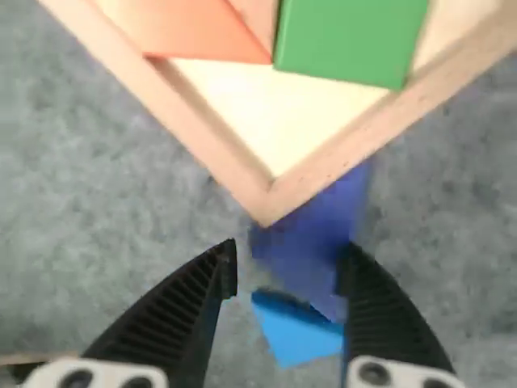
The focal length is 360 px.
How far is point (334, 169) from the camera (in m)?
0.112
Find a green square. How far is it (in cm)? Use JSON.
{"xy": [347, 36], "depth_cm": 9.5}
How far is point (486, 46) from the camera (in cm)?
9.7
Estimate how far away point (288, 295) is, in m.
0.144
